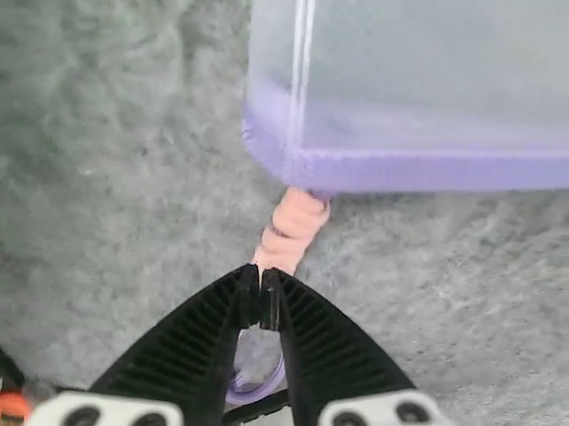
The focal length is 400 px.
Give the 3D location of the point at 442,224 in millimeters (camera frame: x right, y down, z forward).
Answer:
(53, 4, 144)

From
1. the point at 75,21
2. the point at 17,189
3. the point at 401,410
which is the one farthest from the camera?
the point at 17,189

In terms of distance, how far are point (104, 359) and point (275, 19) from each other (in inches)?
6.44

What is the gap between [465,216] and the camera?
14.2cm

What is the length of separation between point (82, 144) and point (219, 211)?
45mm

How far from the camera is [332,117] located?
11.8cm

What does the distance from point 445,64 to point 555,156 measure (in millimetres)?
50

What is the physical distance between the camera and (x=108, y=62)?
0.348ft

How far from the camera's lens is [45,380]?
7.52 inches

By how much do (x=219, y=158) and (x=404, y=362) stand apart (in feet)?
0.46

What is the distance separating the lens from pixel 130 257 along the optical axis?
14.7 centimetres

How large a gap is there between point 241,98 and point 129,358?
2.84 inches

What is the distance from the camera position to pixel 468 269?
0.16 metres

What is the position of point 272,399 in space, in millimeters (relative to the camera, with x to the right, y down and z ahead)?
(-11, 98, 211)

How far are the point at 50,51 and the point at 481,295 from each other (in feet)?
0.57

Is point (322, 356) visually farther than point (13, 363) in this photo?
No

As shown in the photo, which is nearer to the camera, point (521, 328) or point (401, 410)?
point (401, 410)

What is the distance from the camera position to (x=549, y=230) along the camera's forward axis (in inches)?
5.81

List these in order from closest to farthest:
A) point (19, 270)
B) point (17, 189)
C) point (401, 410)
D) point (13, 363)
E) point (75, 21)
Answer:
point (401, 410)
point (75, 21)
point (17, 189)
point (19, 270)
point (13, 363)

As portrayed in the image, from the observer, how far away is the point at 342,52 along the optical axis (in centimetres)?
10.7

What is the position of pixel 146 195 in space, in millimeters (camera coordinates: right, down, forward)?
(-48, -6, 131)

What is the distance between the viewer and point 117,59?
10.6 cm
